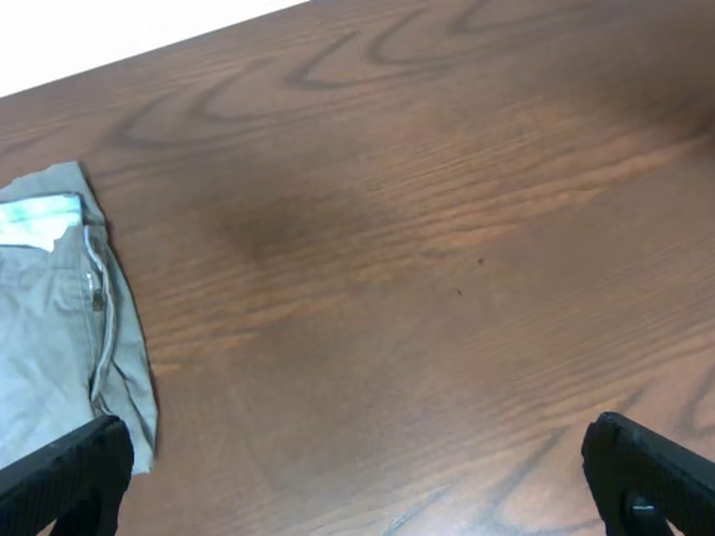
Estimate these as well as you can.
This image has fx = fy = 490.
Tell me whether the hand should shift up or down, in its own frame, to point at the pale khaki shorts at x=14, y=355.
Down
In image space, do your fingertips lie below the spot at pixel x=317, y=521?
No
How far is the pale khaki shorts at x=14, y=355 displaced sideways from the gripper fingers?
Left by 274 millimetres
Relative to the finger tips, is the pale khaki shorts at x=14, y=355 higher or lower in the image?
Higher
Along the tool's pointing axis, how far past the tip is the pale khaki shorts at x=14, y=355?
Roughly 239 millimetres
